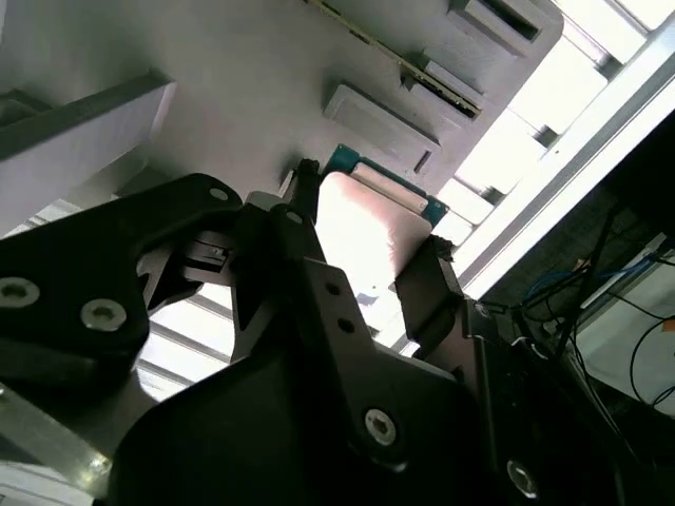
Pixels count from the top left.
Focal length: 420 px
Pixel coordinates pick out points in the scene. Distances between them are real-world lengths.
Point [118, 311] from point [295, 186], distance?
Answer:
approximately 0.075m
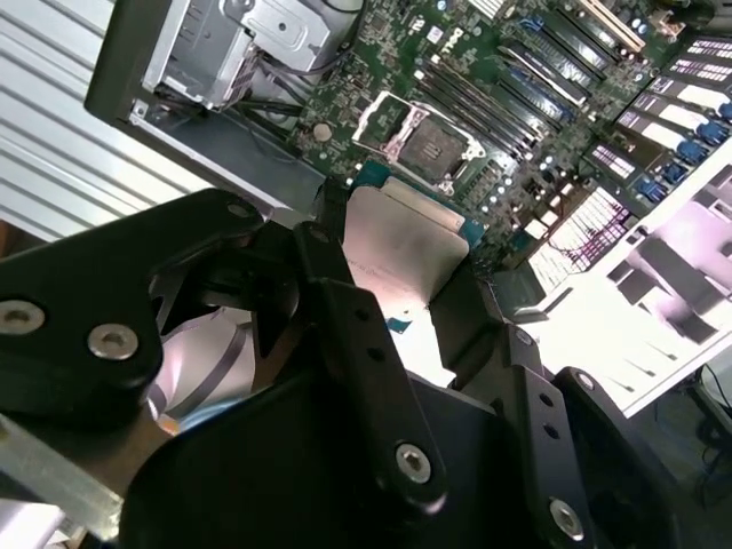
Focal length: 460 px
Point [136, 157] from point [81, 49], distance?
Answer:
approximately 0.125m
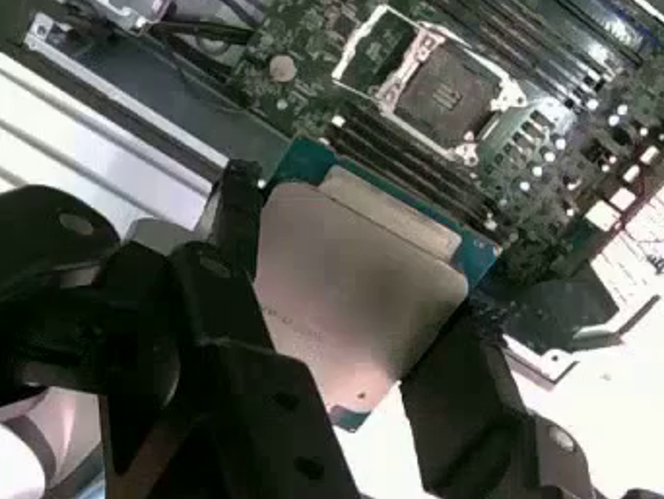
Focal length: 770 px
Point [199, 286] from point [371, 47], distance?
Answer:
approximately 0.313m
